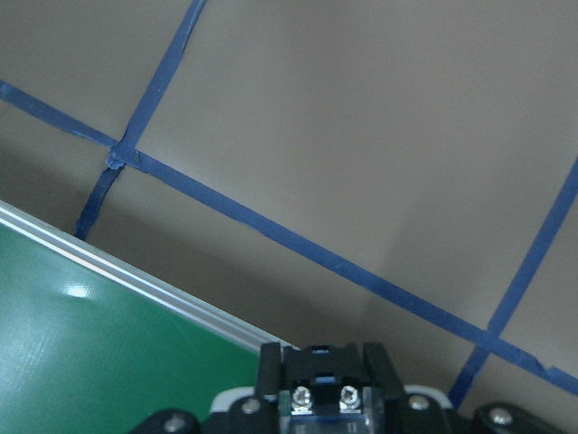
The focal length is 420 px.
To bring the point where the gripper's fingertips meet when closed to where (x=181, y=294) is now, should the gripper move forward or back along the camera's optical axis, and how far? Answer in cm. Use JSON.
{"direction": "forward", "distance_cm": 3.1}

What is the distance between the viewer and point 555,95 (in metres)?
0.240

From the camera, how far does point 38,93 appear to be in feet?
0.797

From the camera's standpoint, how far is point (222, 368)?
0.178 metres

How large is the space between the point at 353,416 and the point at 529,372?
167 mm

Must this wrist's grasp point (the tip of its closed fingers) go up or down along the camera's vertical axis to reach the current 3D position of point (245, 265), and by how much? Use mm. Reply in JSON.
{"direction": "up", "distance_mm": 30}

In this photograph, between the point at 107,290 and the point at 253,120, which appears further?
the point at 253,120

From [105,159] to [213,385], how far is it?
0.475 ft

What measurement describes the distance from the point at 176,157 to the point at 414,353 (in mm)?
181

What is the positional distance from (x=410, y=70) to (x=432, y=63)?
13 mm

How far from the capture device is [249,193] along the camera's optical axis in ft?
0.799

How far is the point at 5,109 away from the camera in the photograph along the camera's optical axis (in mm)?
243

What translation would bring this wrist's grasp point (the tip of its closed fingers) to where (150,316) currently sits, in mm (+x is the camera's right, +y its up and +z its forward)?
(-73, 16, 19)

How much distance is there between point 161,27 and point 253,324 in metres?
0.180

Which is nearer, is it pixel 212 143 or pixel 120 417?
pixel 120 417

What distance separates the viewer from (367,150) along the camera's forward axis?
24.2 centimetres

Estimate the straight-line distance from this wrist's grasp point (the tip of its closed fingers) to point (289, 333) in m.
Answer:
0.088

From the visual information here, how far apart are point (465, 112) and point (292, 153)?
103 mm

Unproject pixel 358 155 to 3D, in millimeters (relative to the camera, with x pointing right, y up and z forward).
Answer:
(37, 34, 243)

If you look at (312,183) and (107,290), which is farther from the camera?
(312,183)

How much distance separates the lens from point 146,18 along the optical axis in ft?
0.790

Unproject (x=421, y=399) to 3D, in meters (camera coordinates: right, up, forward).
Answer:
(0.034, -0.050, 0.113)

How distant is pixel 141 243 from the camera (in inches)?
9.64

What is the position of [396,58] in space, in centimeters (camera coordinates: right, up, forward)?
(5.9, 9.0, 24.1)

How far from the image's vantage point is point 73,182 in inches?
9.61
